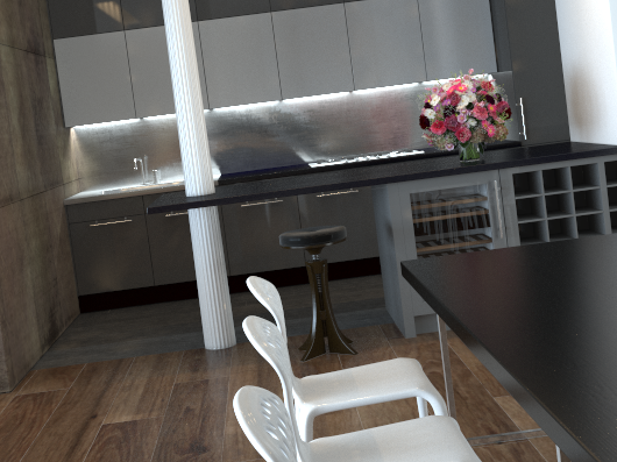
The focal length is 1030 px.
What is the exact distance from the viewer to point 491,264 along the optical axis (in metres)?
3.75

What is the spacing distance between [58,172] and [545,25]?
3.94 metres

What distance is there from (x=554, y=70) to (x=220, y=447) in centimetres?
481

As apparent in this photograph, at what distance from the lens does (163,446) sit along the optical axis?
452cm

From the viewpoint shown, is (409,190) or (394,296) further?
(394,296)

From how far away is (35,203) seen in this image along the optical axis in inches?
275

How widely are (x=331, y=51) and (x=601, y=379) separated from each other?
6.42 m

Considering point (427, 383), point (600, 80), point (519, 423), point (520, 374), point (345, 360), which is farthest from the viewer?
point (600, 80)

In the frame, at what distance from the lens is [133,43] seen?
27.1 ft

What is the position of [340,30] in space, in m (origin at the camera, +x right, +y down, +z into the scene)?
(0.26, -1.63, 8.34)

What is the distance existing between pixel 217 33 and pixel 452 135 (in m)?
2.75

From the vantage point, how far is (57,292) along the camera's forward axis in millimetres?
7354

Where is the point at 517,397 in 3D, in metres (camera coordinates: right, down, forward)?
(0.46, 0.36, 2.30)

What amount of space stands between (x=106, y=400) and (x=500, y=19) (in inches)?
181

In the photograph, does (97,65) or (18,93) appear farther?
(97,65)

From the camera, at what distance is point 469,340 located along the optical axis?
279 centimetres

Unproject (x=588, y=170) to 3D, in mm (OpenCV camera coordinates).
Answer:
(1640, -358, 6093)

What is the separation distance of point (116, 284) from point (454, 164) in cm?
319

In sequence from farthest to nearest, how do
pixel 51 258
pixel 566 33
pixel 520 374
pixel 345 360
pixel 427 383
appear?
1. pixel 51 258
2. pixel 566 33
3. pixel 345 360
4. pixel 427 383
5. pixel 520 374

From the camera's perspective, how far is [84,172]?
873cm

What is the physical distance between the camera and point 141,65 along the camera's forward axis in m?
8.29

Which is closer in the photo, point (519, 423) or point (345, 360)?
point (519, 423)

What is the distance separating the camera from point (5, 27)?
263 inches
